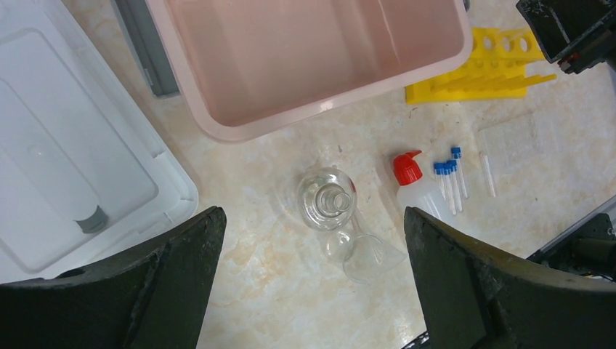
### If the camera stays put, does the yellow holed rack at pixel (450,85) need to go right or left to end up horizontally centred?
Left.

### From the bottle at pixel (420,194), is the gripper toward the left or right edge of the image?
Left.

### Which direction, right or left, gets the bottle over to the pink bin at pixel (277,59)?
Left.

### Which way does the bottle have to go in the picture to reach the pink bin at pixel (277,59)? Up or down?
Up.

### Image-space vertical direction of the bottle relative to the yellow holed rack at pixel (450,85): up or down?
Down.

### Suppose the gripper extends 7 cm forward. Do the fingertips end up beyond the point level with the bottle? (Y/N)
N.

